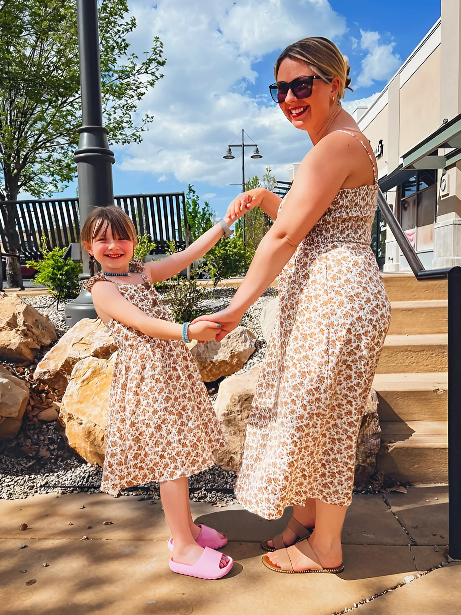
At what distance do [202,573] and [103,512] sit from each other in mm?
867

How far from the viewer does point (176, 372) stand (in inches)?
84.4

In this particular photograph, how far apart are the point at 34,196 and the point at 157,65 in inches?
227

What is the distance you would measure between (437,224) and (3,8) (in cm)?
1247

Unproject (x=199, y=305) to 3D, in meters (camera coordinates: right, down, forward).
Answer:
(-0.29, -0.02, 4.54)

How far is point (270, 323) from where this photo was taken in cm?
395

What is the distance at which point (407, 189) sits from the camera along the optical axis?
58.2 ft

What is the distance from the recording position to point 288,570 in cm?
210

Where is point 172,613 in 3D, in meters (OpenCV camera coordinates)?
(-0.22, 1.18, 1.85)

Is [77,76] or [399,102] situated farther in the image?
[399,102]

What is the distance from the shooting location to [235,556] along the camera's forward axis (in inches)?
89.0

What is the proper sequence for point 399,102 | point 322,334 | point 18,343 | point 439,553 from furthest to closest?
1. point 399,102
2. point 18,343
3. point 439,553
4. point 322,334

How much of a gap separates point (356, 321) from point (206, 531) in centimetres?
131

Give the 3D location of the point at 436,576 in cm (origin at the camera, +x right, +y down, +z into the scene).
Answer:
(89, 116, 207)

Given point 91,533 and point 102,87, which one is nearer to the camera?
point 91,533

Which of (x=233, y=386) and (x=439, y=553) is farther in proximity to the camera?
(x=233, y=386)

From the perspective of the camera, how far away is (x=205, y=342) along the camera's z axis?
3.51 metres

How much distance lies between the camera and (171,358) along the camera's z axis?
2.14 metres

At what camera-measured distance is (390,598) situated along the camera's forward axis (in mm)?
1941

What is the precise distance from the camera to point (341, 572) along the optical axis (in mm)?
2111

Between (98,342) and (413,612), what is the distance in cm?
270

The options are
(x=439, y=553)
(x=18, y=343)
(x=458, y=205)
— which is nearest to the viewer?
(x=439, y=553)

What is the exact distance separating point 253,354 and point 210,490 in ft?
3.92
